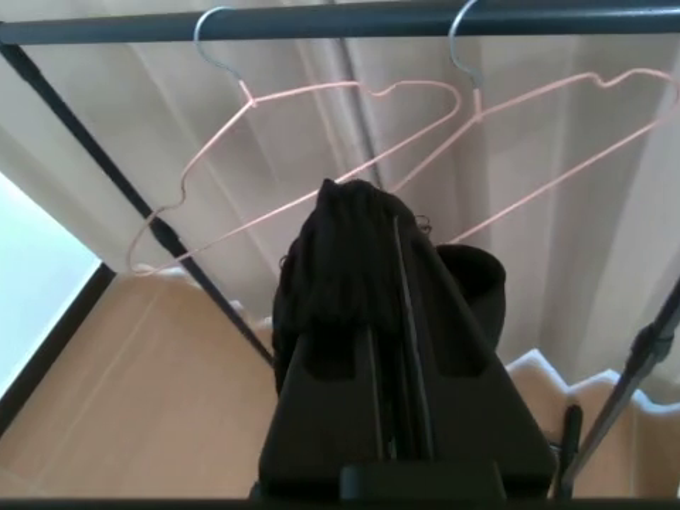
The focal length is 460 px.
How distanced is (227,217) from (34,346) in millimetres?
1143

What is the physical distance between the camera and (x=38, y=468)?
5.029 ft

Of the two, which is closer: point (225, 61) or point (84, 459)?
point (225, 61)

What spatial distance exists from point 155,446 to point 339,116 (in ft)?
4.20

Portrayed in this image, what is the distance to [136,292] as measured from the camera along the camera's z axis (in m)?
1.95

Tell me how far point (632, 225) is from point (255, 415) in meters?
1.19

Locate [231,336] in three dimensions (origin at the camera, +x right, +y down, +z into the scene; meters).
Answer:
(-0.395, 0.299, 1.689)

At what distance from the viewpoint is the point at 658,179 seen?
2.007 feet

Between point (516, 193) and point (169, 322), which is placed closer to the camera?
point (516, 193)

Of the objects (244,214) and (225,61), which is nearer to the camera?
(225,61)

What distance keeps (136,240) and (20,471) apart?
2.856 feet

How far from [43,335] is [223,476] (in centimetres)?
93.6

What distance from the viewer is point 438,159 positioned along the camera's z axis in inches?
29.26

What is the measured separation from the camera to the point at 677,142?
22.11 inches

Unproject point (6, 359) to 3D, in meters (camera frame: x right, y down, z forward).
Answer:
(-1.192, 0.373, 1.634)

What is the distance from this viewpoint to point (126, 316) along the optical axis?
187.2 centimetres

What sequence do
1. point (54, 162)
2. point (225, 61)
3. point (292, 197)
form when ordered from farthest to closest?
point (54, 162) > point (292, 197) > point (225, 61)

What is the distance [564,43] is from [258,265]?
3.071 ft

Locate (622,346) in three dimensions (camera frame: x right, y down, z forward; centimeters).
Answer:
(63.4, 20.5, 101.6)

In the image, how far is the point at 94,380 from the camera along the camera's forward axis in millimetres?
1705

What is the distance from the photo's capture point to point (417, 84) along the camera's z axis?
644mm

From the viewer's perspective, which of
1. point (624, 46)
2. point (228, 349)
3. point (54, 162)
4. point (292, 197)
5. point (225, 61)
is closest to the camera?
point (624, 46)

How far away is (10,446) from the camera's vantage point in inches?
63.48
